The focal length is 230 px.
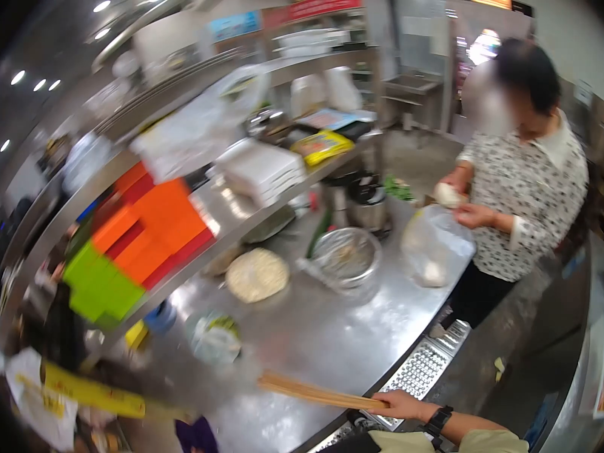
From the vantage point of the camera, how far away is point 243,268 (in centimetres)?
69.8

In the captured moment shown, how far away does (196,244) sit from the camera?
0.503m

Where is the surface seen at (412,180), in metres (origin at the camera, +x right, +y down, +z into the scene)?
(1.019, -0.433, 1.961)

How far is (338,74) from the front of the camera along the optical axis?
73.3 centimetres

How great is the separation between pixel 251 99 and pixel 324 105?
23.96 inches

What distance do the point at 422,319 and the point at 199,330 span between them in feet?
2.131

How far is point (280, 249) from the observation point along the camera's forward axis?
2.697 ft

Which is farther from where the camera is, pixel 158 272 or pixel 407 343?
pixel 407 343

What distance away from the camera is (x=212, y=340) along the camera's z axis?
0.554 meters

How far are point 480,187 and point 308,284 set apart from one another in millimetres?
640

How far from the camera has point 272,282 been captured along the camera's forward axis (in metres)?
0.690

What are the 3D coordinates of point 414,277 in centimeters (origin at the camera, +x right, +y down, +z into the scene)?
(34.3, 15.6, 64.2)

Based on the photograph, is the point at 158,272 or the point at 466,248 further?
the point at 466,248

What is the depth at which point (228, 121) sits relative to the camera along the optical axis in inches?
12.13

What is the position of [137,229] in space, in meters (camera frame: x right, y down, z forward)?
(-0.334, 0.004, 0.385)

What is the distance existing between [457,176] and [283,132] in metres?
0.571

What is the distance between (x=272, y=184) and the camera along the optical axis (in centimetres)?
53.0

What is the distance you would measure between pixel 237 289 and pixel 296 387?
0.373m

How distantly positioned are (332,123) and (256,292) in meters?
0.598

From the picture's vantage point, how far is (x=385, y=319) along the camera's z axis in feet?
1.939
